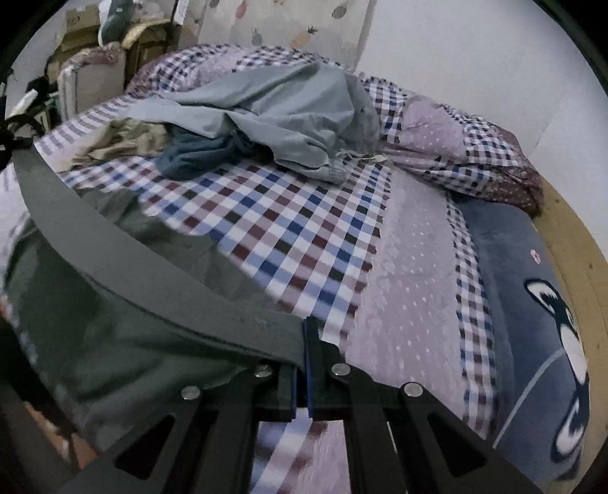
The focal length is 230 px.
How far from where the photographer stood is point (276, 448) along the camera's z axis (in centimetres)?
19.1

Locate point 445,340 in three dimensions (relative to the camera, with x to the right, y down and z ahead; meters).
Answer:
(0.274, 0.145, 0.363)

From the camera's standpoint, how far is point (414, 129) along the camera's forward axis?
0.61 meters

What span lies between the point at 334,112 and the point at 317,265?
1.600 feet

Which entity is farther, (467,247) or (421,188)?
(421,188)

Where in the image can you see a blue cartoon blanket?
[540,323]

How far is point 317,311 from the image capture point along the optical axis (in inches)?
13.07

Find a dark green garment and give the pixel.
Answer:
[125, 304]

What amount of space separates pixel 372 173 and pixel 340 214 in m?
0.27

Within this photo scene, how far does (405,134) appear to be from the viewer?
62.6cm

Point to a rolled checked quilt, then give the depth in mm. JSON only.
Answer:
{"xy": [475, 152], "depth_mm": 559}

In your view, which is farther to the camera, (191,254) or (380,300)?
(380,300)

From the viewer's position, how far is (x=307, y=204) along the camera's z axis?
0.46 m

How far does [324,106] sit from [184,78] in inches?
24.72

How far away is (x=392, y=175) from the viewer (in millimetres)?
672

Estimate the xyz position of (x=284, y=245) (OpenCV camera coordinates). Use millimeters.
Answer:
(-27, -30, 384)

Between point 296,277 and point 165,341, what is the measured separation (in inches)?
8.31

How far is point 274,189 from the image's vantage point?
1.475 feet

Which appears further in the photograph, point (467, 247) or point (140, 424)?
point (467, 247)

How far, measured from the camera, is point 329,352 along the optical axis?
9.1 centimetres
